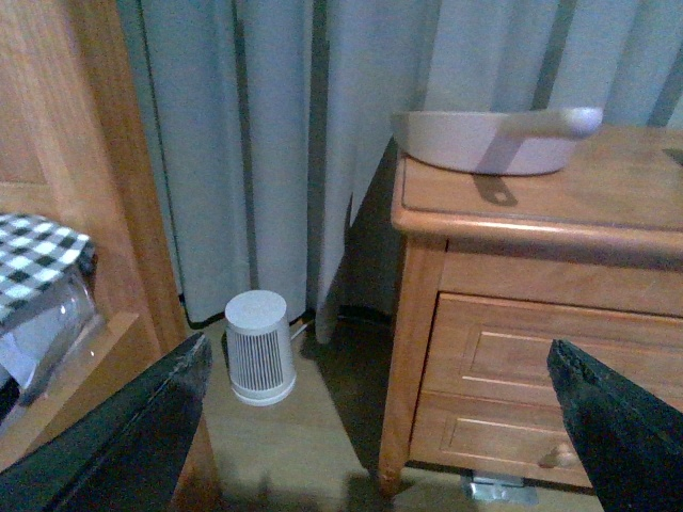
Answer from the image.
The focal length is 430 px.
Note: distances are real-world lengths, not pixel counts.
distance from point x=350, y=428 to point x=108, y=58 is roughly 65 centimeters
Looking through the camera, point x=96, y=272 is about 37 centimeters away.
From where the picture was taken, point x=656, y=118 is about 68 centimeters away.
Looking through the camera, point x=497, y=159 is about 45 centimeters away.
